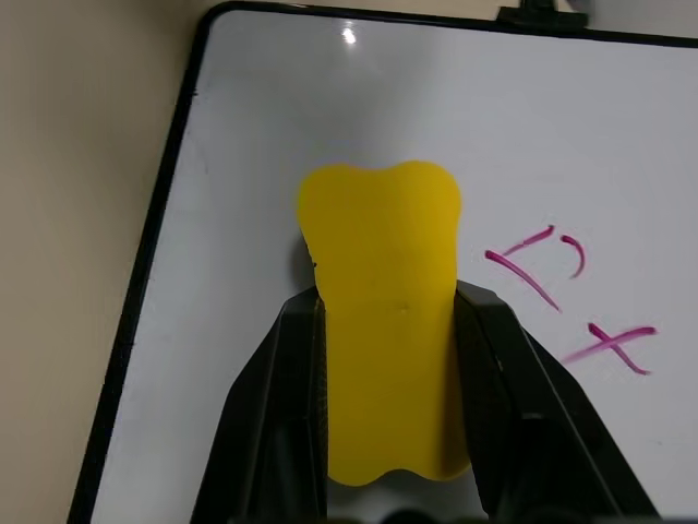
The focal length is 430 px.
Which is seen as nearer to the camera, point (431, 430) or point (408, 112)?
point (431, 430)

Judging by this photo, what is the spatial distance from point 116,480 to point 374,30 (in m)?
0.147

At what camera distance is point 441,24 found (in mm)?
146

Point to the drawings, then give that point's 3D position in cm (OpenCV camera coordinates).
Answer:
(620, 341), at (7.2, 2.1, 11.0)

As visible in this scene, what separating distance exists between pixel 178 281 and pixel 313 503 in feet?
0.212

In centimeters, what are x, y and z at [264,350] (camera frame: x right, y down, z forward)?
(-1.3, 1.5, 7.4)

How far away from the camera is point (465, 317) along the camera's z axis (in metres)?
0.083

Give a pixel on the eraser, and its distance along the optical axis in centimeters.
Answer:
(383, 317), 8.8 centimeters

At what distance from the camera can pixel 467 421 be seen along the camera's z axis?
0.081m

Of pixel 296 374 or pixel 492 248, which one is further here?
pixel 492 248

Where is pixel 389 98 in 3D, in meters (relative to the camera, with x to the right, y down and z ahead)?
(0.015, -0.051, 0.134)

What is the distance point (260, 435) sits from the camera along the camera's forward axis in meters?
0.060

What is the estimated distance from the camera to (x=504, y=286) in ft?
0.374

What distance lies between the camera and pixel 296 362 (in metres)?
0.069

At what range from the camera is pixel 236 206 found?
0.379ft

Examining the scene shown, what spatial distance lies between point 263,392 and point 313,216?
0.041 meters

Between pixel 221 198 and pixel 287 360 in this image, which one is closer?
pixel 287 360

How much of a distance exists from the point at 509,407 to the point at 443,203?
4.6 cm

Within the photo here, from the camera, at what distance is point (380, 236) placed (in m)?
0.092
